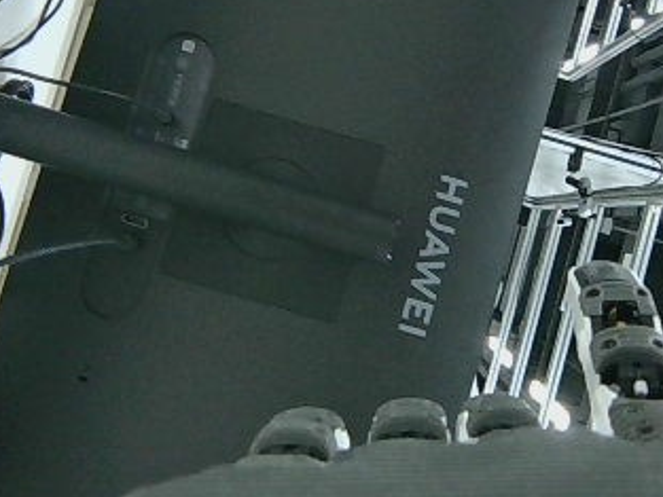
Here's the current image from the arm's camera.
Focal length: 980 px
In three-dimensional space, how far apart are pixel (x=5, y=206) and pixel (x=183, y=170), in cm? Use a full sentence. Pixel (x=183, y=170) lies at a distance from pixel (x=5, y=206) of about 38.8 cm.
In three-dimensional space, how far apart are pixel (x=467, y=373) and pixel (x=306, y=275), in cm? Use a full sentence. Pixel (x=306, y=275) lies at a distance from pixel (x=467, y=373) of about 12.2 cm.
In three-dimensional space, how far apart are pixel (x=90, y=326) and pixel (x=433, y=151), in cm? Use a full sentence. Pixel (x=433, y=151) lies at a distance from pixel (x=90, y=326) of about 25.2 cm.
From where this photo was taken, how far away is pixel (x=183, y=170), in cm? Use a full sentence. Pixel (x=183, y=170) has a depth from the camera of 57.0 cm.
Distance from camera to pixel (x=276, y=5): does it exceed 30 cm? Yes.
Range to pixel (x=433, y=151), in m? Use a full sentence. The depth of pixel (x=433, y=151) is 0.641 m.
